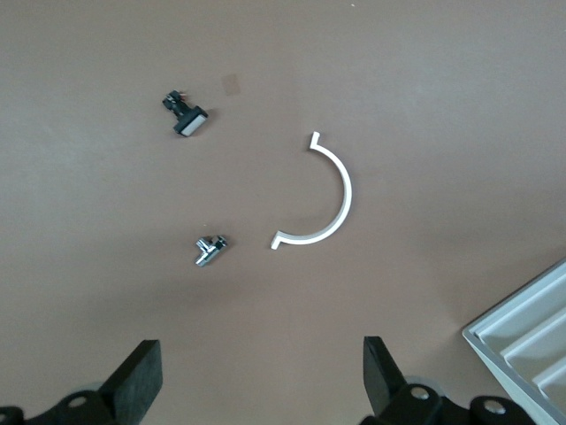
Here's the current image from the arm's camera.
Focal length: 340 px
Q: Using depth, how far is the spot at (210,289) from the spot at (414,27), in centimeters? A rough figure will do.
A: 52
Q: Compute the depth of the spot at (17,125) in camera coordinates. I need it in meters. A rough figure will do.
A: 0.53
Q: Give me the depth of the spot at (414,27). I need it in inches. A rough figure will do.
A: 20
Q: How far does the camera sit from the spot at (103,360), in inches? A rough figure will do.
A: 24
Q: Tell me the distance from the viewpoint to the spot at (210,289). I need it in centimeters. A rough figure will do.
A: 58
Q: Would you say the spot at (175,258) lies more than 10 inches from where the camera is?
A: yes
